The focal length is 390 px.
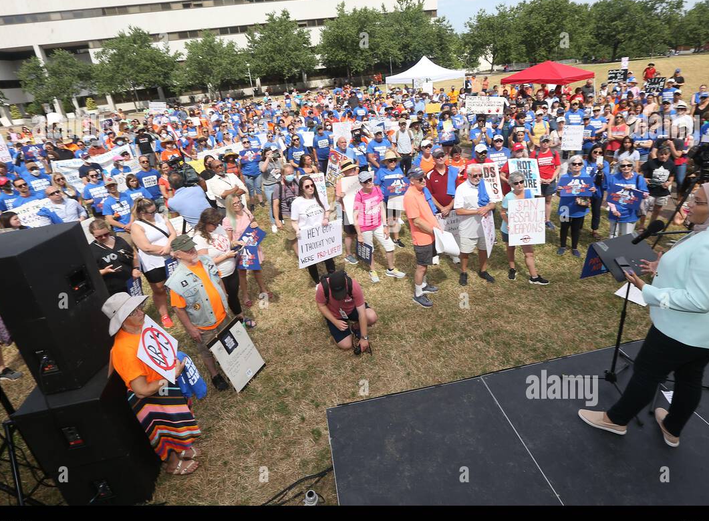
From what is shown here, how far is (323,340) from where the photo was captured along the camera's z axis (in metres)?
6.39

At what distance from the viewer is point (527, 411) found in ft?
14.7

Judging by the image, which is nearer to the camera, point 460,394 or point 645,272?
point 645,272

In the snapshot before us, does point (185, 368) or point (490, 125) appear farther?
point (490, 125)

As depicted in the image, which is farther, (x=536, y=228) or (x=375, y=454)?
(x=536, y=228)

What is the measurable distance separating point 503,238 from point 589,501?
4.65m

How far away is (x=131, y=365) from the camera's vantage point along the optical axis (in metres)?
3.60

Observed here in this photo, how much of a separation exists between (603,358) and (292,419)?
415 centimetres

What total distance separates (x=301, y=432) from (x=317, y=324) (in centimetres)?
223

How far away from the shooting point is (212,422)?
510 cm

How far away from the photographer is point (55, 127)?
89.4 feet

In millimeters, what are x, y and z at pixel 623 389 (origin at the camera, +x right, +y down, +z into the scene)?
(3230, 1536, 4642)

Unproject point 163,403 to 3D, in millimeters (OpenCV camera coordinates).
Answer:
(-1945, 1458, 4100)

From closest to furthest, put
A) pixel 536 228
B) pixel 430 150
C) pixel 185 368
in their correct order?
1. pixel 185 368
2. pixel 536 228
3. pixel 430 150

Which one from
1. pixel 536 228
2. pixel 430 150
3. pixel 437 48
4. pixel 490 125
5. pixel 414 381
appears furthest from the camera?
pixel 437 48

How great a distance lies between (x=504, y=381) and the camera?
499 cm

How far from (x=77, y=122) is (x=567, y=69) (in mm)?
45078

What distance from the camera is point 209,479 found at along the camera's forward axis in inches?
174

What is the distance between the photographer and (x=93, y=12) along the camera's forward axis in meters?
55.5

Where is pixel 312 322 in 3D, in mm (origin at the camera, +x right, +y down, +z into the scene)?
(-725, 1074, 6894)

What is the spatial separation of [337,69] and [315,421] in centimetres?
6362

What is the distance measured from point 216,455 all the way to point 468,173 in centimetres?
555

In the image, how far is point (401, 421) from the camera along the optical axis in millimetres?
4593
